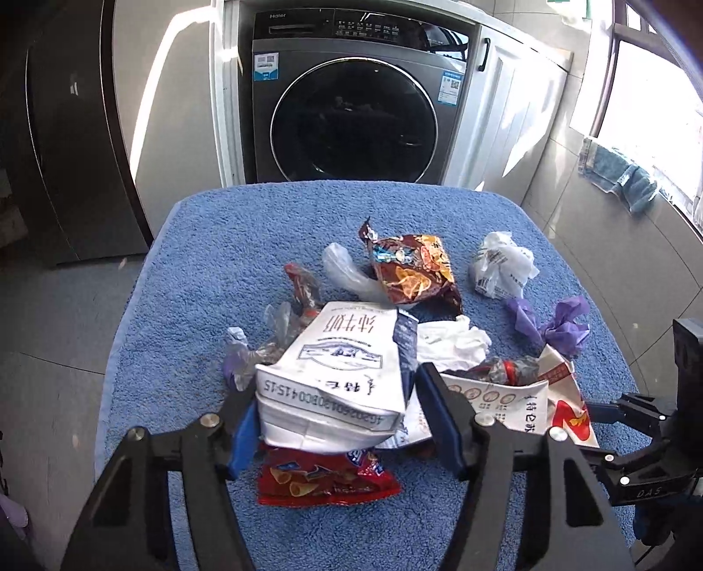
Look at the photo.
**Does the gap between the lens and the red snack wrapper at pixel (325, 479) exceed 250 millimetres?
a) Yes b) No**
b) No

**Does the gap between the lens and the blue towel at pixel (211, 264) exceed 100 millimetres?
a) No b) Yes**
b) Yes

**Does the gap between the lens and the washing machine at pixel (356, 119) exceed 460 millimetres?
a) Yes b) No**
a) Yes

**Does the gap between the lens and the flattened white milk carton at pixel (334, 352) exceed 70 millimetres?
a) No b) Yes**
b) Yes

**Does the gap between the lens and pixel (164, 360) exceed 400 millimetres?
a) No b) Yes**
a) No

